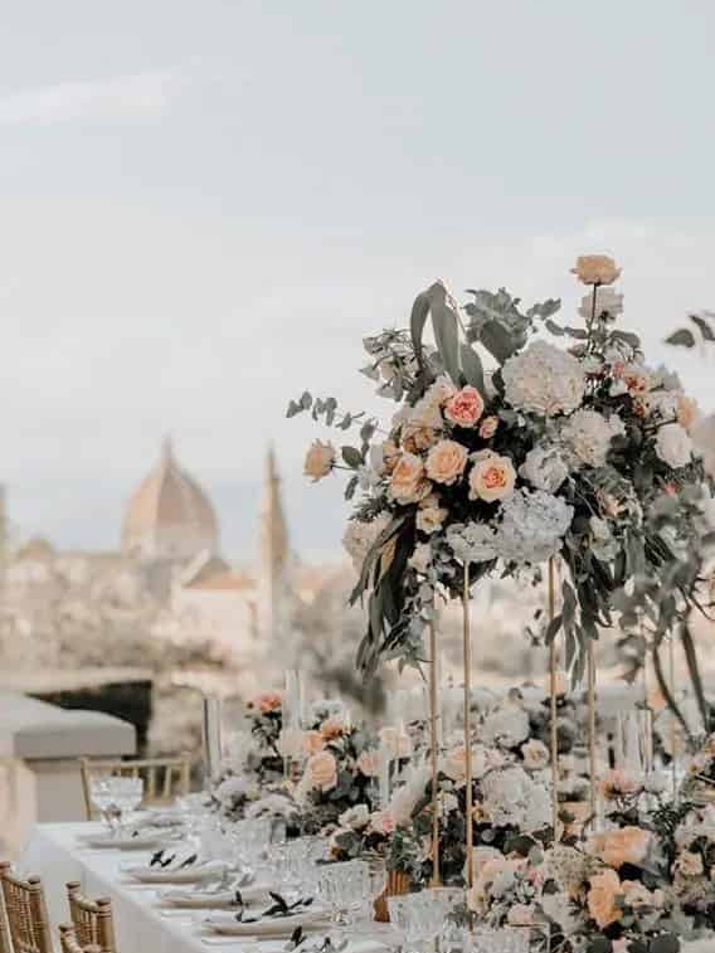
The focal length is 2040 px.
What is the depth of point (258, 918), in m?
4.129
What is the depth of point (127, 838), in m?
5.680
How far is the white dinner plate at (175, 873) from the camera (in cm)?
494.5
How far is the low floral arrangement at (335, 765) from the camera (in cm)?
456.6
